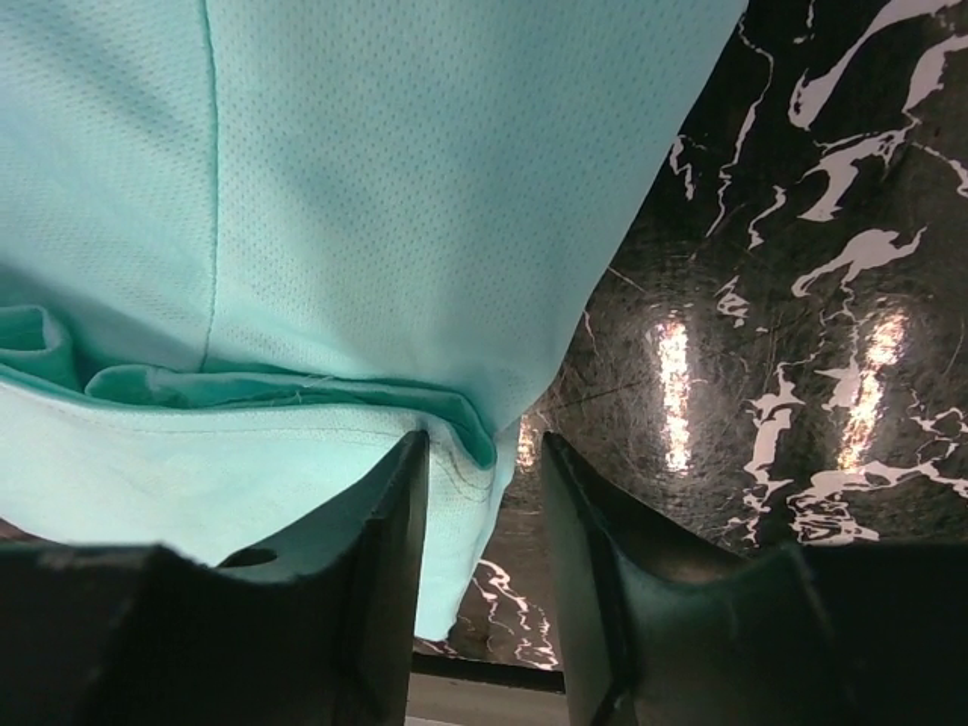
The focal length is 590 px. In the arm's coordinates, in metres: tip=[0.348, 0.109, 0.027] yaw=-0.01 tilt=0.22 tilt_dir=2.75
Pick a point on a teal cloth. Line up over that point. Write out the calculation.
Teal cloth: at (307, 230)
Where the gripper would land: (483, 446)
Gap right in the picture ≈ -0.034 m
Gap up in the picture ≈ 0.057 m
Picture right, in the arm's axes = (cos(yaw), sin(yaw)) = (cos(-0.01), sin(-0.01)) = (1.000, -0.010)
Picture up, in the arm's axes = (-sin(yaw), cos(yaw)) = (0.010, 1.000)
Move = gap right * picture right + gap up * picture up = -0.034 * (1.000, -0.010) + 0.057 * (0.010, 1.000) = (-0.033, 0.057) m
Target = tip + move = (0.348, 0.109) + (-0.033, 0.057) = (0.315, 0.166) m
Distance to move = sqrt((-0.033)^2 + 0.057^2) = 0.066 m
Lined up before the move (within 0.02 m)? 0.066 >= 0.02, so no
